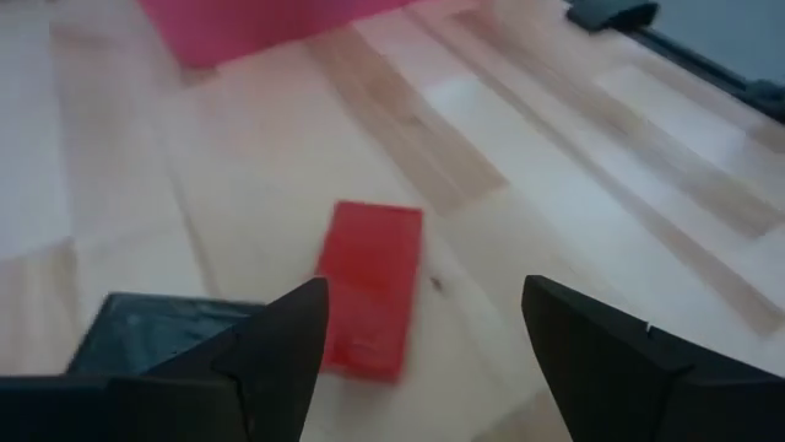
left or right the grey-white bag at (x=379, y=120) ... not in the image
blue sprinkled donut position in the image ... no blue sprinkled donut visible
